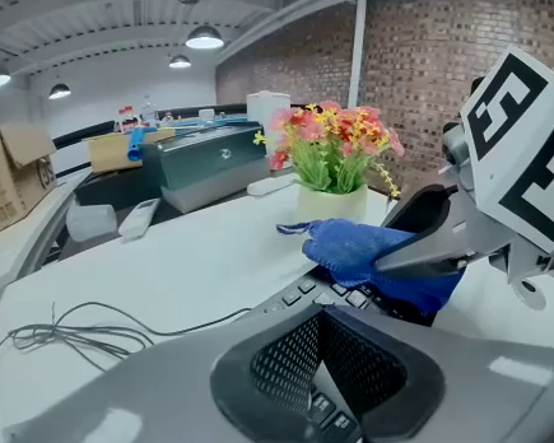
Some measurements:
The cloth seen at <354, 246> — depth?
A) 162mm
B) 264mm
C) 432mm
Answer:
A
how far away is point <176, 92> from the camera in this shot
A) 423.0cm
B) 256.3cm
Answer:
A
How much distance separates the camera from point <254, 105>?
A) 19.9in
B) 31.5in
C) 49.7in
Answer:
A
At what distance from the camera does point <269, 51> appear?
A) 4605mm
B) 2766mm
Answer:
B
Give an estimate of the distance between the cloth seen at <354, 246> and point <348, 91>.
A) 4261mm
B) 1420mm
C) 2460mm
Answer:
C
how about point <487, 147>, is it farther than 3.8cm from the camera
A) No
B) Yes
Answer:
B
